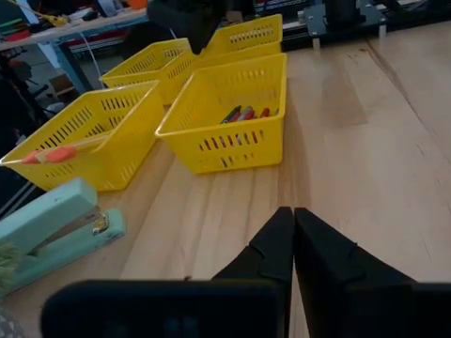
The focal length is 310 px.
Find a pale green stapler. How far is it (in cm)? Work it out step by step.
Pixel: (57, 229)
Opposite edges: (37, 198), (69, 262)
Span in the image = sqrt((69 - 37)^2 + (262 - 198)^2) = 72 px
True span ≈ 5.6 cm
Distance = focal length * true span / span in the image = 310 * 5.6 / 72 = 24.1 cm
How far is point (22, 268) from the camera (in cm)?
22.7
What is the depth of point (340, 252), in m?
0.07
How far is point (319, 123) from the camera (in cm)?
32.8
